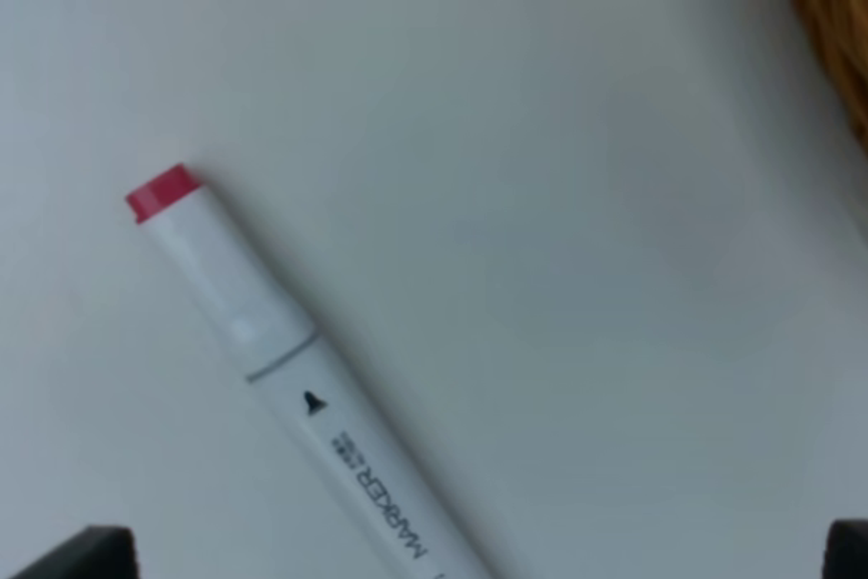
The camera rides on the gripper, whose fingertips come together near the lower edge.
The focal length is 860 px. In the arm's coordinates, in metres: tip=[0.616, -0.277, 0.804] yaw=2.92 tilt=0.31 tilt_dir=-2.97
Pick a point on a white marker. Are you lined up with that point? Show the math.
White marker: at (278, 350)
Spot straight below the gripper: (404, 435)
Gap right in the image ≈ -0.023 m
Gap up in the image ≈ 0.020 m
Image right, in the arm's axes = (cos(yaw), sin(yaw)) = (cos(2.92), sin(2.92)) = (-0.976, 0.220)
Image up, in the arm's axes = (-sin(yaw), cos(yaw)) = (-0.220, -0.976)
Move = gap right × image right + gap up × image up = -0.023 × (-0.976, 0.220) + 0.020 × (-0.220, -0.976) = (0.018, -0.025) m
New position = tip + move = (0.616, -0.277) + (0.018, -0.025) = (0.634, -0.302) m
Distance to move = √(0.018² + (-0.025)²) = 0.031 m
Lined up (within 0.02 m)? 0.031 ≥ 0.02, so no
